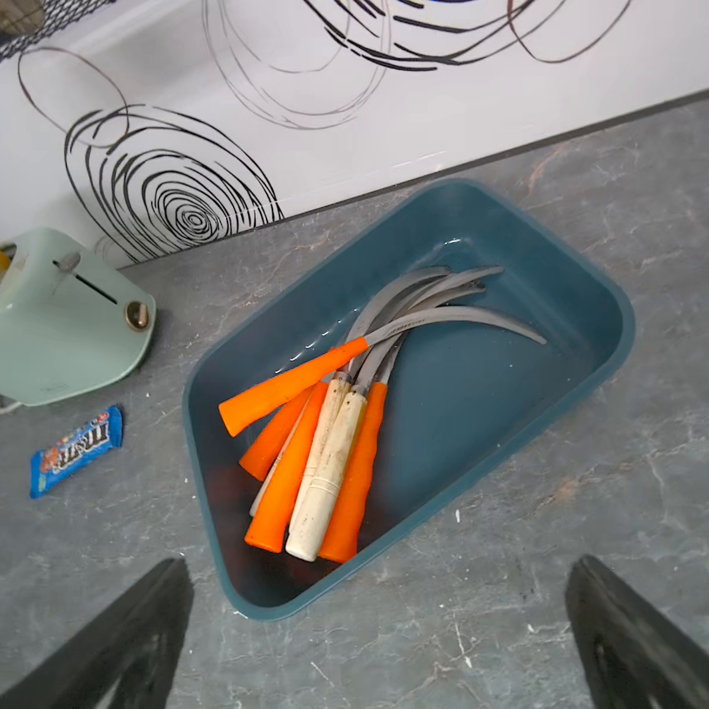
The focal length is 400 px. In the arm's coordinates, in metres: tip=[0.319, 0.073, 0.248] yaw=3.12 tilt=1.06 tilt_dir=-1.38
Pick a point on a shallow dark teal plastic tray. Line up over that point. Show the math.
Shallow dark teal plastic tray: pixel (482, 387)
Going straight down, the gripper lands at: (495, 610)
Offset right in the picture ≈ 0.012 m (measured parallel to the ground, though from here the point appears left of the landing spot)
Offset up in the picture ≈ 0.159 m
Picture right, in the arm's axes = (cos(yaw), sin(yaw)) = (cos(3.12), sin(3.12)) = (-1.000, 0.022)
Picture up, in the arm's axes = (-sin(yaw), cos(yaw)) = (-0.022, -1.000)
Move = offset right × picture right + offset up × picture up = 0.012 × (-1.000, 0.022) + 0.159 × (-0.022, -1.000) = (-0.015, -0.159) m
Goal = tip + move = (0.319, 0.073) + (-0.015, -0.159) = (0.304, -0.086) m
Length of the move = √((-0.015)² + (-0.159)²) = 0.160 m
Lined up before moving (within 0.02 m)? 0.160 ≥ 0.02, so no
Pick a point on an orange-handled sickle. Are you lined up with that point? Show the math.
Orange-handled sickle: pixel (273, 513)
Going straight down, the gripper lands at: (495, 610)
Offset right in the picture ≈ -0.159 m
Offset up in the picture ≈ 0.061 m
Picture right, in the arm's axes = (cos(yaw), sin(yaw)) = (cos(3.12), sin(3.12)) = (-1.000, 0.022)
Picture up, in the arm's axes = (-sin(yaw), cos(yaw)) = (-0.022, -1.000)
Move = offset right × picture right + offset up × picture up = -0.159 × (-1.000, 0.022) + 0.061 × (-0.022, -1.000) = (0.158, -0.064) m
Goal = tip + move = (0.319, 0.073) + (0.158, -0.064) = (0.477, 0.009) m
Length of the move = √(0.158² + (-0.064)²) = 0.170 m
Lined up (within 0.02 m)? 0.170 ≥ 0.02, so no
